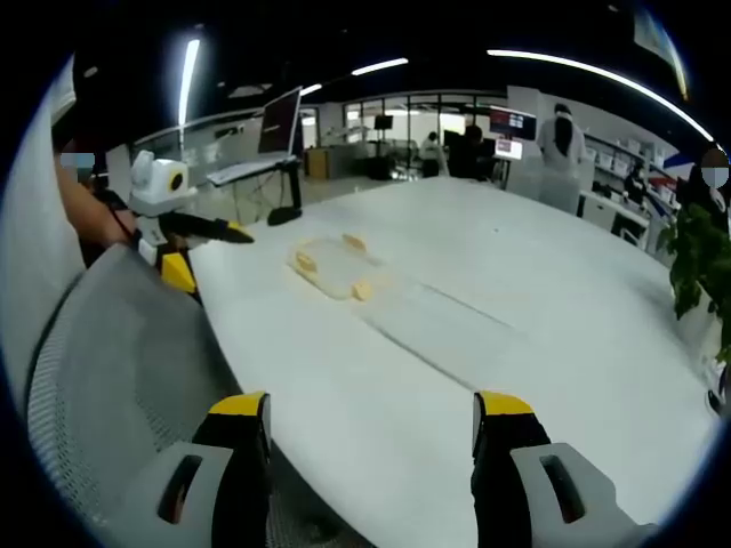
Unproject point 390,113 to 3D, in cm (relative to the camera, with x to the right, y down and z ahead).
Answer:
(49.4, -393.8, 472.8)

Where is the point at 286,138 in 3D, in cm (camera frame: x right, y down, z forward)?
(-26.2, -44.7, 63.8)

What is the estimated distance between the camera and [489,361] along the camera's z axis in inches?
8.90

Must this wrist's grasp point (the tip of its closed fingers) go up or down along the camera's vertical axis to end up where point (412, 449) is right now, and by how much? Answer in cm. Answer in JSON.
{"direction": "down", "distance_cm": 8.1}

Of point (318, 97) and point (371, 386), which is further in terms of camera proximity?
point (318, 97)

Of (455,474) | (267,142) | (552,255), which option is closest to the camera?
(455,474)

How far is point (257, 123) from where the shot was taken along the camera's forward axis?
14.093ft

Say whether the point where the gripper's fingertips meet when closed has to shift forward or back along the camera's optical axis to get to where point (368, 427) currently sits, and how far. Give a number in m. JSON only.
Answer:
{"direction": "forward", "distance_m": 0.048}

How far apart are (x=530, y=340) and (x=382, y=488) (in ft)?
0.77

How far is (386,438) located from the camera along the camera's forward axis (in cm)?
16.7

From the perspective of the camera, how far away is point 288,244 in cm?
47.0

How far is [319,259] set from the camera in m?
0.41

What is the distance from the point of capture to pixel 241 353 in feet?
0.79

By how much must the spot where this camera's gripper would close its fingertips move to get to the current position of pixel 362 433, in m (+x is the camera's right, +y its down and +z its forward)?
(-0.017, 0.072, 0.044)

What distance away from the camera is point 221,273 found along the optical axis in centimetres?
38.7

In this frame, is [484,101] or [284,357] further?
[484,101]

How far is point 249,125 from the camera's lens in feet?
13.84

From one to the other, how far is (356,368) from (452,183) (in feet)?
3.52

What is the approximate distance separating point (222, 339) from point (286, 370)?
0.342 ft

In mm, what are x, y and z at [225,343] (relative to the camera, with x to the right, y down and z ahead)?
(-175, 77, 250)

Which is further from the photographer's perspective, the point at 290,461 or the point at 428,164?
the point at 428,164

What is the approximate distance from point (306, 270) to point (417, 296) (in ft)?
0.56

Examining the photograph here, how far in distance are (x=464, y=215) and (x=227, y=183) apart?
67.9cm

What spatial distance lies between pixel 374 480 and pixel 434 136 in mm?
5610

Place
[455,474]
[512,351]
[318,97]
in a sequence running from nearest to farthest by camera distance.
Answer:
[455,474] → [512,351] → [318,97]

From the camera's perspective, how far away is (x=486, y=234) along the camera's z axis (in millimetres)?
506

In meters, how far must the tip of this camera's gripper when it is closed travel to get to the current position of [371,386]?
0.10
